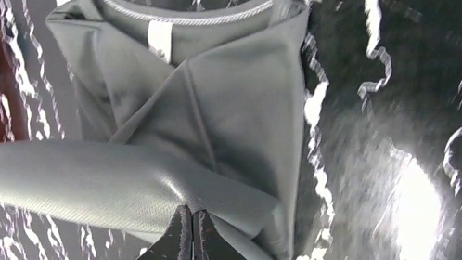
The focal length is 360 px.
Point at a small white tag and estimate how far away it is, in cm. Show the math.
Position in the image: (159, 30)
Opposite edges: (159, 57), (160, 21)
Span in the image = √((160 − 159)² + (57 − 21)²) = 36 px
Real span ≈ 2.7 cm
Distance = focal length × real span / span in the image = 360 × 2.7 / 36 = 27.0 cm
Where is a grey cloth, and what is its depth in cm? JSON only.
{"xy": [221, 108], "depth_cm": 26.8}
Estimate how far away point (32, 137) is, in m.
0.43
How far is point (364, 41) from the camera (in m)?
0.22
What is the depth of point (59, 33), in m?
0.32
